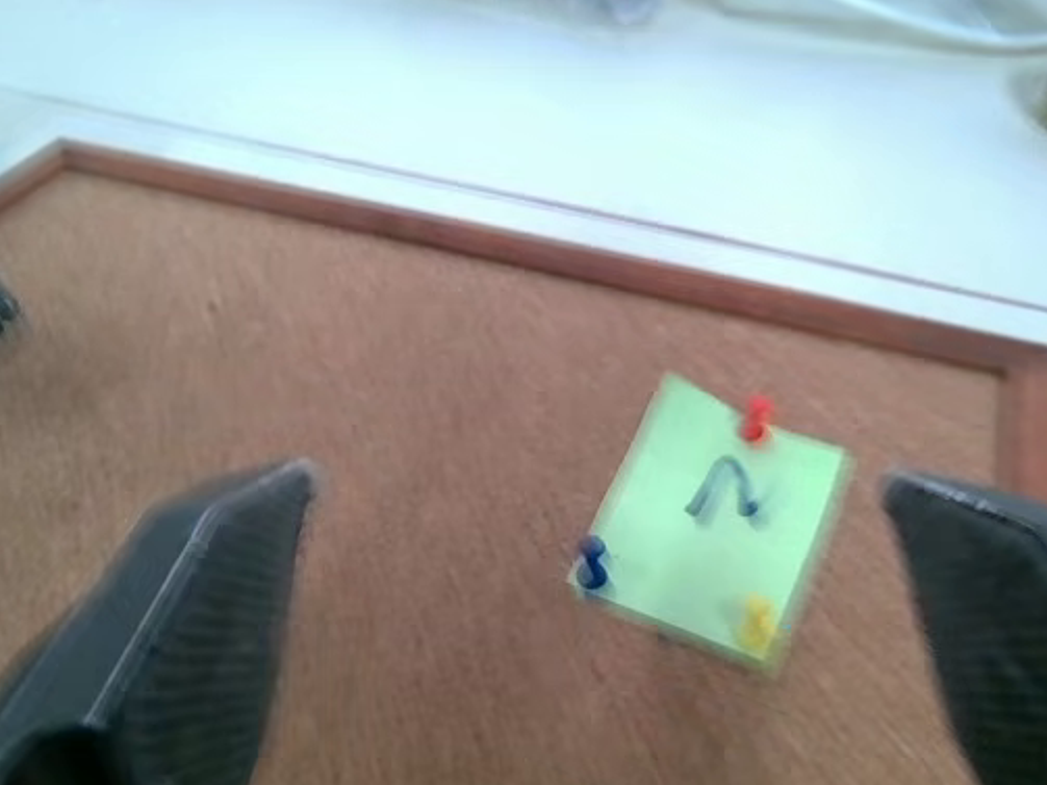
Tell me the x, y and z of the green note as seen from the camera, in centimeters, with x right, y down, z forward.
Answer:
(4.3, 2.9, 20.3)
